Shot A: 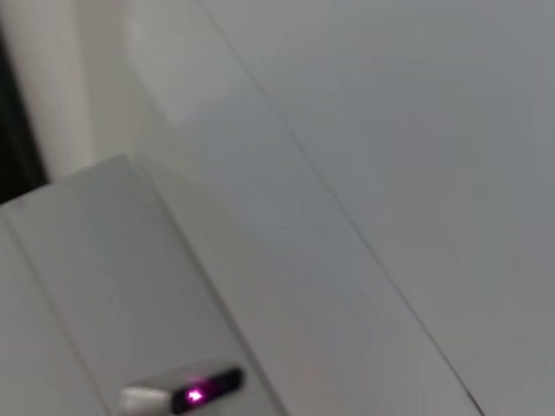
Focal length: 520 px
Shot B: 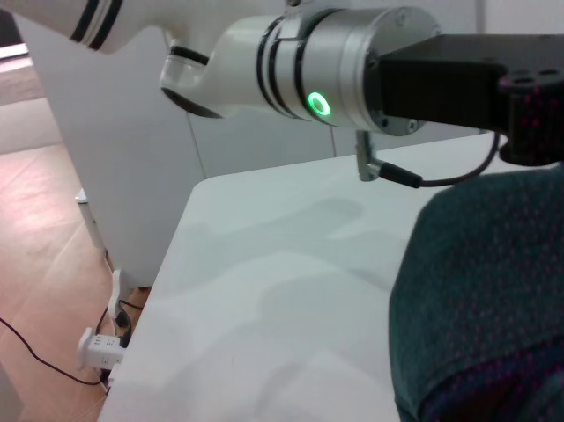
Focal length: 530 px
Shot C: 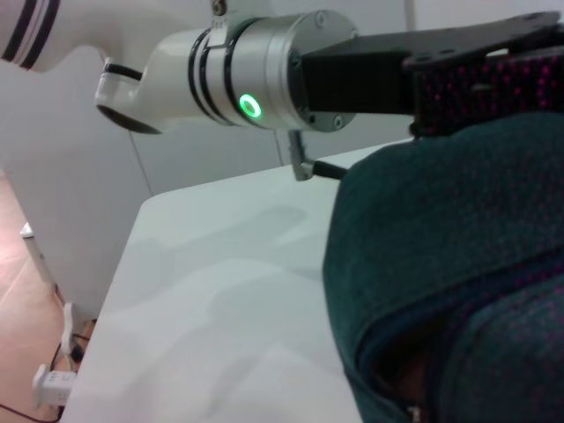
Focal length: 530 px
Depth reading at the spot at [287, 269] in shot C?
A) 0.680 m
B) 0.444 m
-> B) 0.444 m
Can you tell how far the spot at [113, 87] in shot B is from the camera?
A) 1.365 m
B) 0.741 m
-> A) 1.365 m
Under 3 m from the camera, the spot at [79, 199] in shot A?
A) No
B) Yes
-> B) Yes
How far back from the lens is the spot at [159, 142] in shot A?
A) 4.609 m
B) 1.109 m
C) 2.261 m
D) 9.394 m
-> B) 1.109 m
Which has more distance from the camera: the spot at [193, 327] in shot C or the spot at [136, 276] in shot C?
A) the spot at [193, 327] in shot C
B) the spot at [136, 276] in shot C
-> B) the spot at [136, 276] in shot C
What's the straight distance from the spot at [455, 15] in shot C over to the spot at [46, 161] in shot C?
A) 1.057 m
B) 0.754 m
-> A) 1.057 m
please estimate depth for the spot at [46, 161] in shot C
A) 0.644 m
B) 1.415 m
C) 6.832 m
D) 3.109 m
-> B) 1.415 m
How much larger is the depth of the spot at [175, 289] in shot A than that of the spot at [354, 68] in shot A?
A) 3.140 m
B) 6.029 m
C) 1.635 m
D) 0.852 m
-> D) 0.852 m
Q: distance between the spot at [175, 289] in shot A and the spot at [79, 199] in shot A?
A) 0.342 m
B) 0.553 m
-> A) 0.342 m
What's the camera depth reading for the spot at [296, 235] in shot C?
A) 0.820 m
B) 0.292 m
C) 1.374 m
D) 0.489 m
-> D) 0.489 m
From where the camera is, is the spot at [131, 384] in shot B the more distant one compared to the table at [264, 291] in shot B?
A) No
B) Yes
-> A) No
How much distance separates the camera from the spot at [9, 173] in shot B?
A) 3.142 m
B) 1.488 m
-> A) 3.142 m
